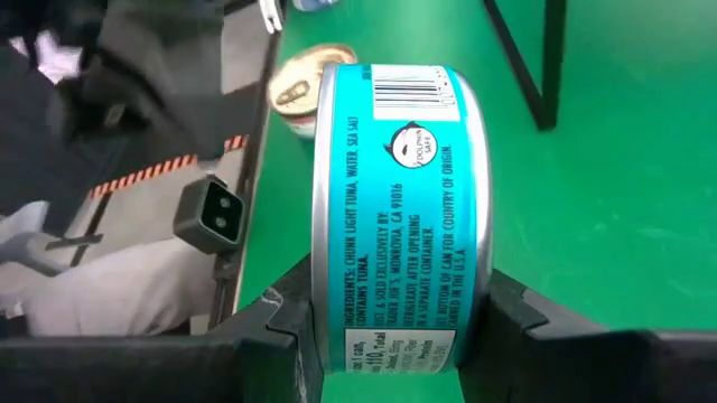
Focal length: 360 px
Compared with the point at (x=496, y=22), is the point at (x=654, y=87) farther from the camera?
No
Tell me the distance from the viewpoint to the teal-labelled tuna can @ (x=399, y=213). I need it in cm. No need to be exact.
7
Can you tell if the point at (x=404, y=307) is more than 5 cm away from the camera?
Yes
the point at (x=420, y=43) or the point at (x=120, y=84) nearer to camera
point at (x=120, y=84)
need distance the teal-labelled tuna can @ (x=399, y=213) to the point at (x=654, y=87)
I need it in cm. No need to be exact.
27
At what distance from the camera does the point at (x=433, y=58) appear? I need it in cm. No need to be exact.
34
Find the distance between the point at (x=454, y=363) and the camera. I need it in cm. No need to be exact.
8
